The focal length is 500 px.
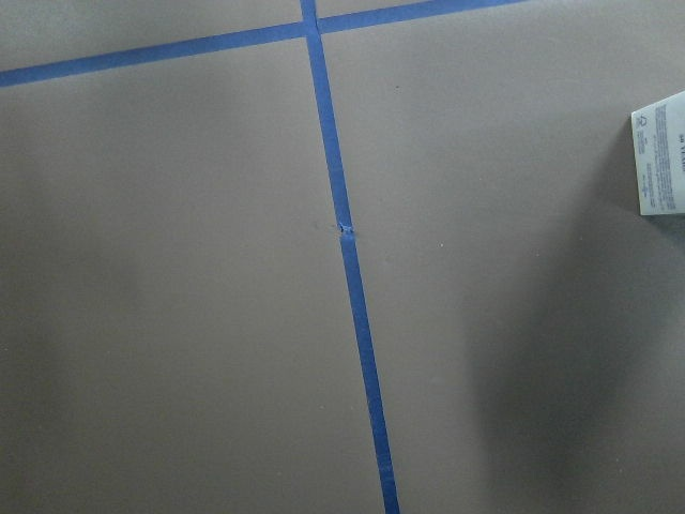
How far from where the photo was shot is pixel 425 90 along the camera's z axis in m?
0.330

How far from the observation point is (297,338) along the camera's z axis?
0.338 metres

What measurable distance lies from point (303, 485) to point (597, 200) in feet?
0.916

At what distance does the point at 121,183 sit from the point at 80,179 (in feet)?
0.088

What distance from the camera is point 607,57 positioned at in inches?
13.01

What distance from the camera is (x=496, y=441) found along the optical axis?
1.130ft

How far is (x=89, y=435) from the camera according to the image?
0.339 m

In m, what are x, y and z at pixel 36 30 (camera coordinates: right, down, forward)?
(-0.199, -0.150, 0.322)

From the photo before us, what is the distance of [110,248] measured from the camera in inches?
13.06

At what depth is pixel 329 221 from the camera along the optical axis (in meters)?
0.333

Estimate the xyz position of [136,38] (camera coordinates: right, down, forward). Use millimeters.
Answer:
(-135, -145, 324)

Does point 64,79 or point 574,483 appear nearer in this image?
point 64,79

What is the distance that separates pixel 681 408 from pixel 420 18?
1.055 feet

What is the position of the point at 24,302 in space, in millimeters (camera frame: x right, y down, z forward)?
(-214, 29, 332)

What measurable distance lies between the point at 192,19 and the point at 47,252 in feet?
0.592

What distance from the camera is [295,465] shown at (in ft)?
1.124

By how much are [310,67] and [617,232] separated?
0.766ft

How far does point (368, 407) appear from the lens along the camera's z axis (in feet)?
1.120

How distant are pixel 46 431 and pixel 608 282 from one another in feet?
1.300
